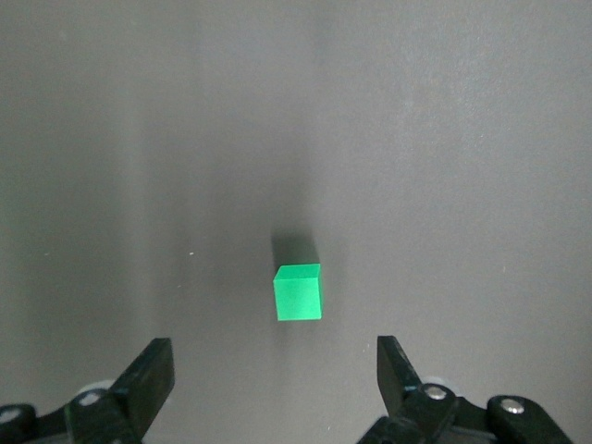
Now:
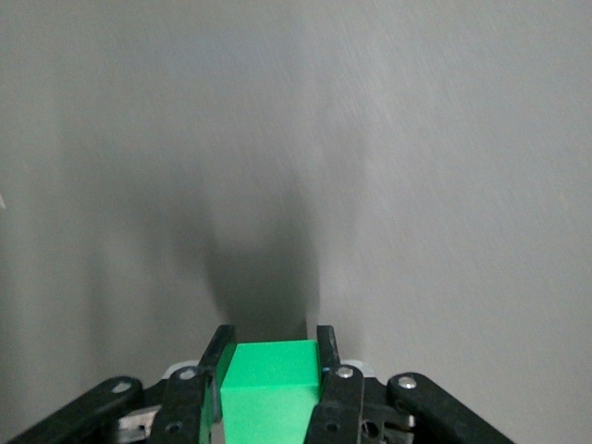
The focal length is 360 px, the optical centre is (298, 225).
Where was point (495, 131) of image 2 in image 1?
[462, 225]
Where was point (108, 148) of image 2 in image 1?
[246, 226]
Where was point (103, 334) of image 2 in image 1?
[238, 321]
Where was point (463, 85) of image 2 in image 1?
[444, 200]
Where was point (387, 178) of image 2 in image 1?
[397, 248]
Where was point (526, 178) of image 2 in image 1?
[479, 252]
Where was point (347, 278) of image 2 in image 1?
[372, 300]
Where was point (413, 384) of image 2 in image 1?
on the gripper
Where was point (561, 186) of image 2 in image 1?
[500, 257]
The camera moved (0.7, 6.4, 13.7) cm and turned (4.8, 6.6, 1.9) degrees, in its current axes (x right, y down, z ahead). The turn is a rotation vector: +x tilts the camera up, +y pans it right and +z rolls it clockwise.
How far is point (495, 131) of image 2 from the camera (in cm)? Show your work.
In image 1: (462, 225)
Lens distortion: small
Corrected for the turn = (462, 225) rotated by (-4.8, -6.6, -1.9) degrees = (415, 250)
Parallax in y = 250 - 131 = 119 px
Pixels from centre = 250 - 225 = 25 px
Depth = (focal length × move down - pixels from centre × move ahead) / parallax = (360 × 6.4 - 25 × 13.7) / 119 = (2304 - 342.5) / 119 = 1961.5 / 119 = 16.5 cm
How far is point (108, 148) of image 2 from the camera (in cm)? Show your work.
In image 1: (246, 226)
Lens distortion: small
Corrected for the turn = (246, 226) rotated by (-4.8, -6.6, -1.9) degrees = (203, 259)
Parallax in y = 259 - 148 = 111 px
Pixels from centre = 259 - 225 = 34 px
Depth = (focal length × move down - pixels from centre × move ahead) / parallax = (360 × 6.4 - 34 × 13.7) / 111 = (2304 - 465.8) / 111 = 1838.2 / 111 = 16.6 cm
